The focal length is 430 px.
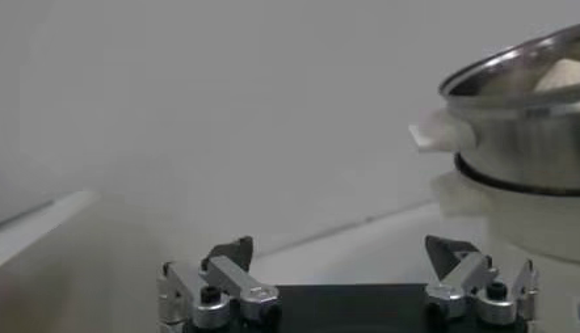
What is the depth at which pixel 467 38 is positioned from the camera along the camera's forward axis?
2.046 feet

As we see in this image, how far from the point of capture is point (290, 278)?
0.625m

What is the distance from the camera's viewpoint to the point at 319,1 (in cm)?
62.4

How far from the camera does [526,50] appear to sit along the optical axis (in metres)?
0.444

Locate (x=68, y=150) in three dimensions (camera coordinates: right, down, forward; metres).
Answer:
(-0.350, -0.027, 0.705)

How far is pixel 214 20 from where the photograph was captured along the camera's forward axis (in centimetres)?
64.0

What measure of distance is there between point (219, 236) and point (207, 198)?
2.70 inches

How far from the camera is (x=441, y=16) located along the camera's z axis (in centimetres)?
61.8

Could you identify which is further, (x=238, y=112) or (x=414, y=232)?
(x=238, y=112)

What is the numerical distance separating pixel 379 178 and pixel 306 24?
269 mm

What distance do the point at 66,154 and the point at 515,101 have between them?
26.15 inches

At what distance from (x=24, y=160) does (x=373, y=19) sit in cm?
59.3

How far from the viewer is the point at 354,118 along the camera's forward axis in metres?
0.669

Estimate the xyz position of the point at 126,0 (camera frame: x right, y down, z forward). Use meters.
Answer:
(-0.241, -0.246, 0.639)

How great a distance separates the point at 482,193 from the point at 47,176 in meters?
0.662

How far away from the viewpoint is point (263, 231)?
2.384 ft

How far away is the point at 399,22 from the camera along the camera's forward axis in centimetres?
62.5

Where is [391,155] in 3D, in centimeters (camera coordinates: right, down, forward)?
(16.3, -1.8, 68.1)

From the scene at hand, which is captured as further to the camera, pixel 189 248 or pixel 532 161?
pixel 189 248

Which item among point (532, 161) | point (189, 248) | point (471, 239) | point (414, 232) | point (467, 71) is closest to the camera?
point (532, 161)

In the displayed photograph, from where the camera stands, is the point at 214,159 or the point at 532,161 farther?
the point at 214,159

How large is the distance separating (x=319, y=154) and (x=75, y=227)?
421 mm

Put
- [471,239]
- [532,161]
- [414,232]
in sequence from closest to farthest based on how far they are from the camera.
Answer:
[532,161] → [471,239] → [414,232]
